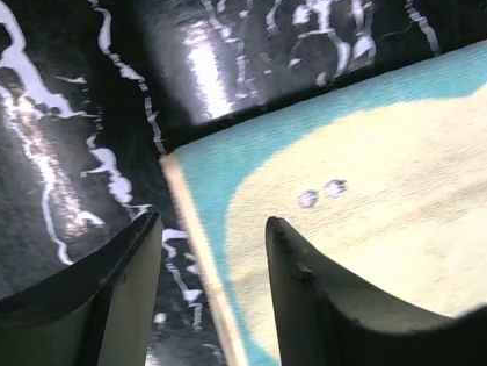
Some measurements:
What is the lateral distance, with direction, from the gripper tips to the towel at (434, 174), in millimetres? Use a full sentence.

Measured left/right from the fingertips, the towel at (434, 174) sits 113 millimetres to the right.

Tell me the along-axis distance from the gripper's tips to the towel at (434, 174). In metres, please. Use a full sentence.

The forward distance from the fingertips along the tool axis to the towel at (434, 174) is 0.066 metres.

